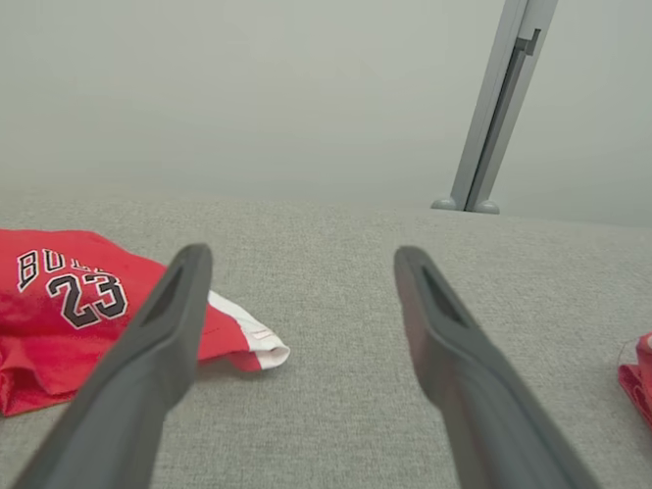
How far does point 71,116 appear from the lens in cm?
68.2

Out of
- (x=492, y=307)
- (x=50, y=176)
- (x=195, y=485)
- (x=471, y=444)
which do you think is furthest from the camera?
(x=50, y=176)

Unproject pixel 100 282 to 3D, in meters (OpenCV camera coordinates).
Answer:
(-0.114, 0.020, 0.242)

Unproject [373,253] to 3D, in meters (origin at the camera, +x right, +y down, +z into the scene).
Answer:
(0.036, 0.007, 0.366)

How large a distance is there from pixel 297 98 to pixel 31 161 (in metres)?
0.42

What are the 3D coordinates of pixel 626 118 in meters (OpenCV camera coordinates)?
(0.443, -0.186, 0.698)

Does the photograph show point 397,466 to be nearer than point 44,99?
Yes

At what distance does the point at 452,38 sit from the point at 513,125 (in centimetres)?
16.3

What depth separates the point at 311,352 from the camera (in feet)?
0.88

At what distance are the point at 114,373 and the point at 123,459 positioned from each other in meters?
0.01

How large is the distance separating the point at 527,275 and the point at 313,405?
20.5cm

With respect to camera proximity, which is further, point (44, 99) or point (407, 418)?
point (44, 99)

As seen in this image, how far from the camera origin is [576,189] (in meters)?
0.76

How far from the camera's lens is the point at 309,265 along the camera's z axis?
1.129 feet

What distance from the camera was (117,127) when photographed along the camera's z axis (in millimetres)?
694

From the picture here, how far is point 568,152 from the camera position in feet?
2.39

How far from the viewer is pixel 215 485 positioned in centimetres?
20.3

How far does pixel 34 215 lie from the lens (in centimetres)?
37.6

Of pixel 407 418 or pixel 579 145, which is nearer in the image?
pixel 407 418

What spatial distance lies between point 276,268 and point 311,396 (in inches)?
4.43

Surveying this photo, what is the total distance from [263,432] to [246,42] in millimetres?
550

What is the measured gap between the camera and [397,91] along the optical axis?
674mm

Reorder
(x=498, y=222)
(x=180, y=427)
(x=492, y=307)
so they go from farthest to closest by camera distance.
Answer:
(x=498, y=222)
(x=492, y=307)
(x=180, y=427)
